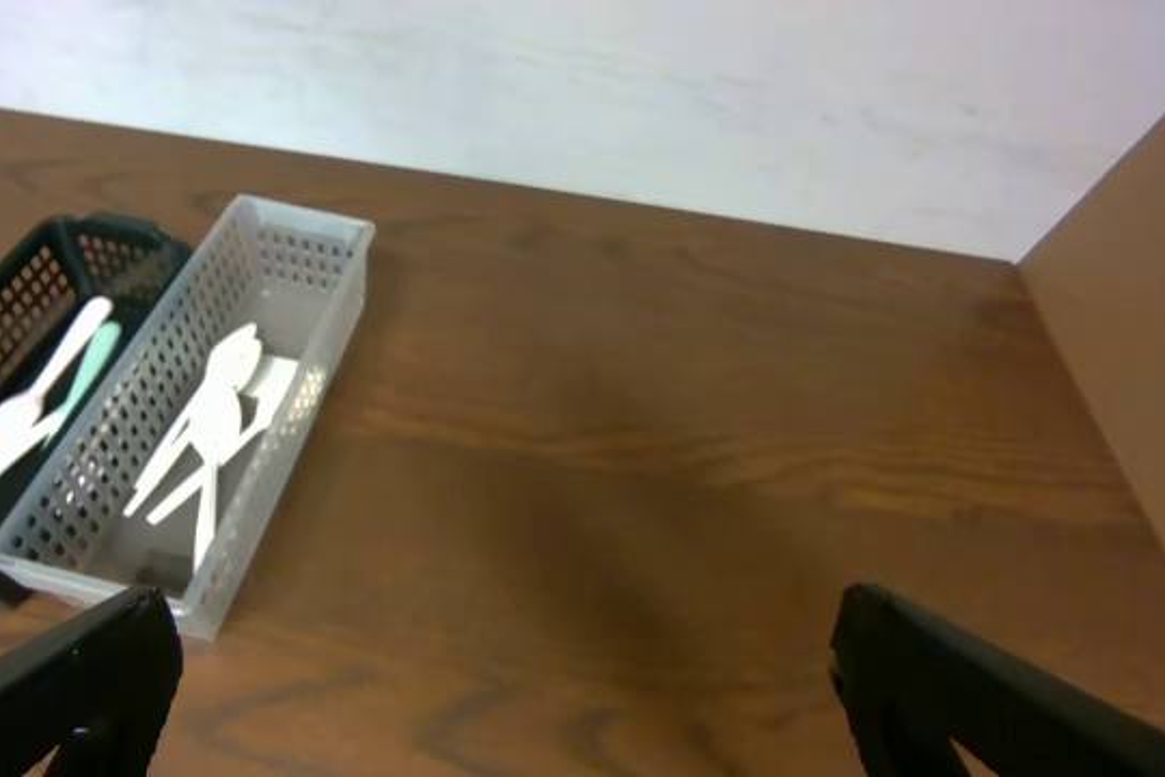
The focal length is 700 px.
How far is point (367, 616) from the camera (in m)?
0.473
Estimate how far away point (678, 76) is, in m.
0.657
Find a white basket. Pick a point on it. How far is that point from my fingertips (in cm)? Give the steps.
Where the fingertips would meet: pixel (490, 643), depth ≈ 9.5 cm
White basket: pixel (277, 450), depth ≈ 48.6 cm
Ahead = object depth - fingertip depth = 48.6 - 9.5 = 39.1 cm
Right of the fingertips ≈ -14.9 cm
Down from the fingertips ≈ 1.0 cm
Straight-line distance = sqrt(ahead^2 + right^2 + down^2) = sqrt(39.1^2 + (-14.9)^2 + 1.0^2) = 41.9 cm
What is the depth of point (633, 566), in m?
0.511
